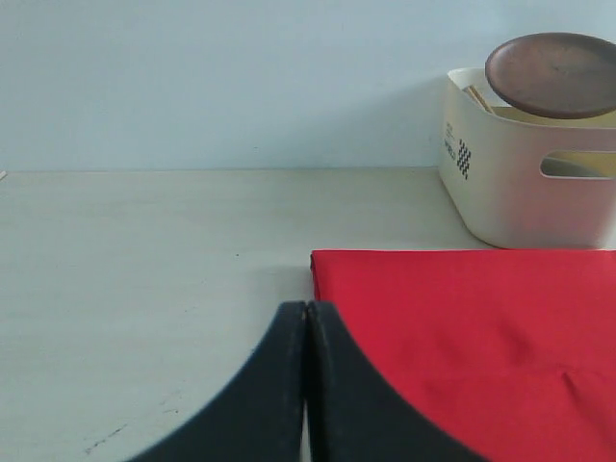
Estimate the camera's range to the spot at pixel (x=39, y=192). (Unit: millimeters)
about 617 millimeters
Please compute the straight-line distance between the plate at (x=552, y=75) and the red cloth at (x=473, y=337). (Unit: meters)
about 0.274 meters
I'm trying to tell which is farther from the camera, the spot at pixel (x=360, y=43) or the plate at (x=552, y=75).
the spot at pixel (x=360, y=43)
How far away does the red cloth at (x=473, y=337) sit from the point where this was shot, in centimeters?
about 37.9 centimeters
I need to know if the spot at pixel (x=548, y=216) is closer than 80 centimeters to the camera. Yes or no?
yes
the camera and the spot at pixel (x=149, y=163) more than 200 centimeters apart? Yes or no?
no
